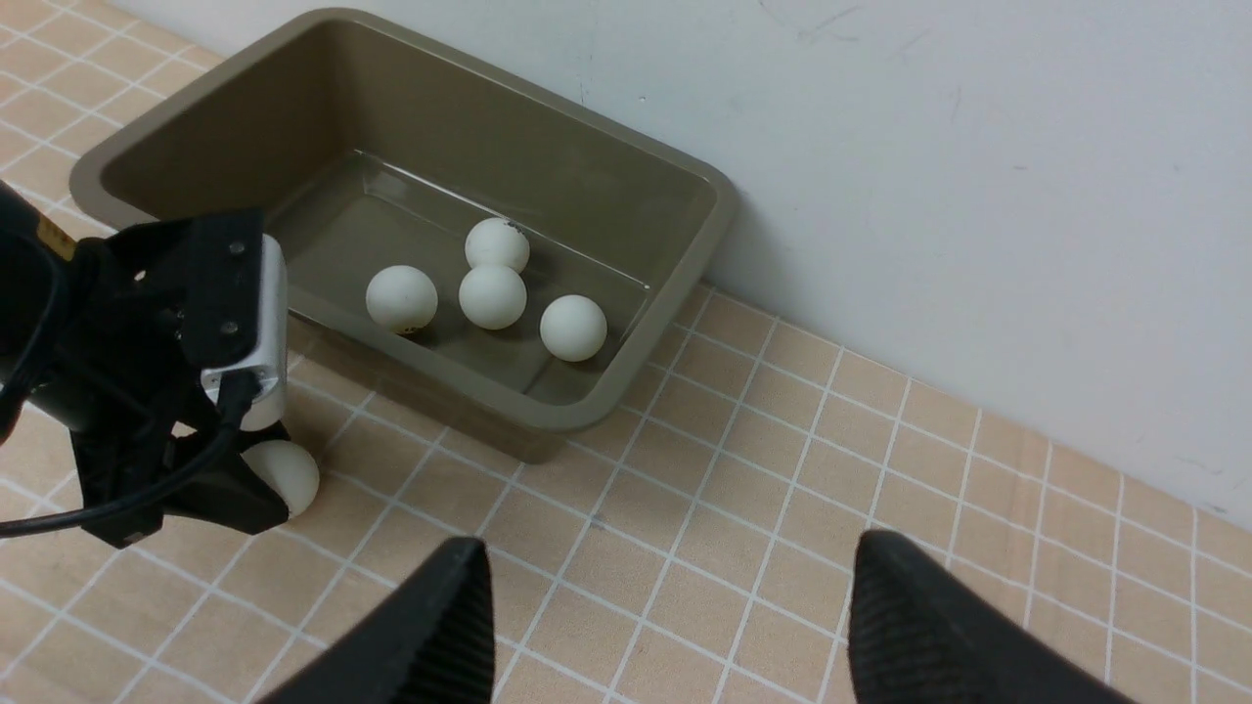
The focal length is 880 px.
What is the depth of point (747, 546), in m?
0.490
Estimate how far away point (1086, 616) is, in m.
0.500
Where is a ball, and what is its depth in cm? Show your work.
Position in the image: (571, 324)
Opposite edges: (573, 294), (573, 361)
Apparent span = 361 - 294 = 67 px
True span ≈ 4.0 cm
Distance = focal length · true span / apparent span = 880 · 4.0 / 67 = 52.5 cm
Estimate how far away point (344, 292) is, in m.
0.554
